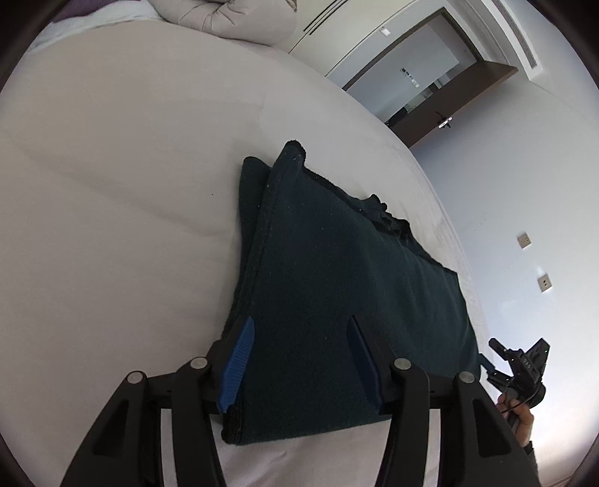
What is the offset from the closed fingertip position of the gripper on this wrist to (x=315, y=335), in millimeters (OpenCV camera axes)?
(11, 16, 20)

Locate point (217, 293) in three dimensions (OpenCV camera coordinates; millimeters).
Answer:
(-50, 20, 134)

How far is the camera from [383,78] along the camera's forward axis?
7.758ft

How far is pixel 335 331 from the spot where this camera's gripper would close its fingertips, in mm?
46

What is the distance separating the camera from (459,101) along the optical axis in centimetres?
147.3

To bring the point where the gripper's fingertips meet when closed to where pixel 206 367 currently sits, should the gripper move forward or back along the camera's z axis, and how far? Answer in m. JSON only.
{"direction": "back", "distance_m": 0.061}

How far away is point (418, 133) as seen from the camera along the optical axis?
6.086 feet

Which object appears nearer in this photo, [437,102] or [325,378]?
[325,378]

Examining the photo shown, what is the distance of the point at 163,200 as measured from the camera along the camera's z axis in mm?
137

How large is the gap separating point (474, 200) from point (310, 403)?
6.619 ft

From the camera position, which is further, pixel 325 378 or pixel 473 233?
pixel 473 233

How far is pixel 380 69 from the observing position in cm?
219.8

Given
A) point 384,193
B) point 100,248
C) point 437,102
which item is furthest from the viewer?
point 437,102

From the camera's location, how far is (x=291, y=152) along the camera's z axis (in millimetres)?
219

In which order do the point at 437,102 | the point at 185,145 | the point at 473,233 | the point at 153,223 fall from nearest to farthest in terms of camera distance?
the point at 153,223
the point at 185,145
the point at 473,233
the point at 437,102

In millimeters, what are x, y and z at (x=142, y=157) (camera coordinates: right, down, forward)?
(-124, -80, 138)

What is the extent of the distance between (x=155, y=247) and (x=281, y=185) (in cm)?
11.5

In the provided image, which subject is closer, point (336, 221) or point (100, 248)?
point (100, 248)

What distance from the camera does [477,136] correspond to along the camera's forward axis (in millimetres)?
1446

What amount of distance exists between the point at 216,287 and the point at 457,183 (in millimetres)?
2165

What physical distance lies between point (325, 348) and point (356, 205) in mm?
189

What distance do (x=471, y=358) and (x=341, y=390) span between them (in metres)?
0.370

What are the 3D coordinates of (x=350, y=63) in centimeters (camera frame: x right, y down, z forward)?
(51.5, -201.5, 169.4)

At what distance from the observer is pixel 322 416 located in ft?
0.398

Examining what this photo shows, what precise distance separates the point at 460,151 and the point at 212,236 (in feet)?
7.724

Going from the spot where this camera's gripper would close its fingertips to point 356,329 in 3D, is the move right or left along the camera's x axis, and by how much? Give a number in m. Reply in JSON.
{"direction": "right", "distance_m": 0.025}

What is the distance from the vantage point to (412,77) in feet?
7.721
